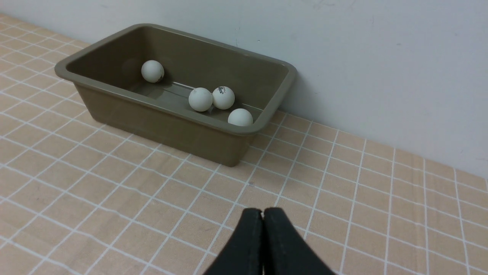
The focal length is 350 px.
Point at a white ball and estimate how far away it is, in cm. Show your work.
Location: (151, 70)
Opposite edges: (141, 71), (164, 71)
Apparent size = 164 - 141 = 23 px
Physical size ≈ 3.9 cm
Depth = focal length · physical size / apparent size = 350 · 3.9 / 23 = 59.3 cm
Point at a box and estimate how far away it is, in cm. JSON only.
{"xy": [143, 107], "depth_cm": 45.4}
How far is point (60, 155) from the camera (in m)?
0.467
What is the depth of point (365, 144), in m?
0.587
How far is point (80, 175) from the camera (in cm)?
44.3
